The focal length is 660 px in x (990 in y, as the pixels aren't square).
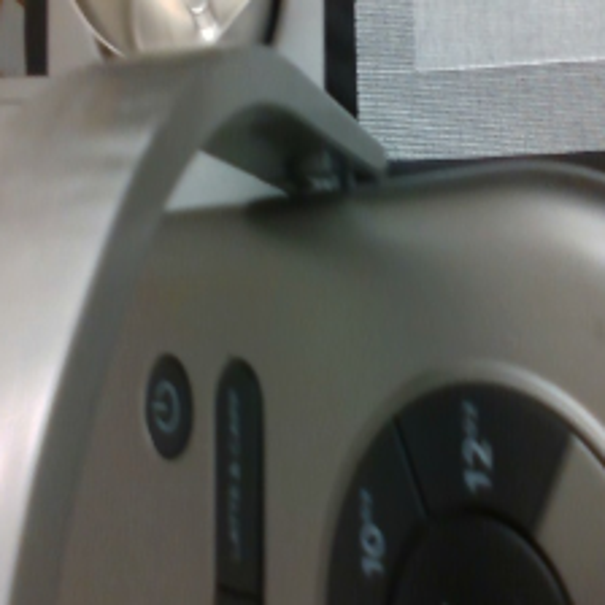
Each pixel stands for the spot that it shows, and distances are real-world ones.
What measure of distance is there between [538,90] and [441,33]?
0.07 m

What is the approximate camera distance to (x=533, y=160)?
1.499ft

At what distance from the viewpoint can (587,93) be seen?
46.0 centimetres

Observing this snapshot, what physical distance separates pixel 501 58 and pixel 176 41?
224 mm

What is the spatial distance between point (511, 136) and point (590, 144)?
0.05 meters

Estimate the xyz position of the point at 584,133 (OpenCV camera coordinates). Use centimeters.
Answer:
(18.7, -7.8, 46.0)

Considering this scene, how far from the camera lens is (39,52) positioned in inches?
17.83

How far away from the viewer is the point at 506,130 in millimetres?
461

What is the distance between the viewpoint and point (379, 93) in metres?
0.46

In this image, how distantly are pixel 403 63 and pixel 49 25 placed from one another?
0.769ft

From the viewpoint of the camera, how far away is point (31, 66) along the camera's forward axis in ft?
1.50

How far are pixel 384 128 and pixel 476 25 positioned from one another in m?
0.08

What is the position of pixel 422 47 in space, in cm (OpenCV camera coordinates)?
(7.7, -11.9, 46.5)

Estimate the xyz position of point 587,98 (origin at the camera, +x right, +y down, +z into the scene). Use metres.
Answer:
(0.189, -0.094, 0.460)

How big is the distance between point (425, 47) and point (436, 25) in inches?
0.49

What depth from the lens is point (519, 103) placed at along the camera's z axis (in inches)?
18.18

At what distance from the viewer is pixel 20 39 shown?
0.46 m

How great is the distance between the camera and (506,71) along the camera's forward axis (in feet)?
1.52
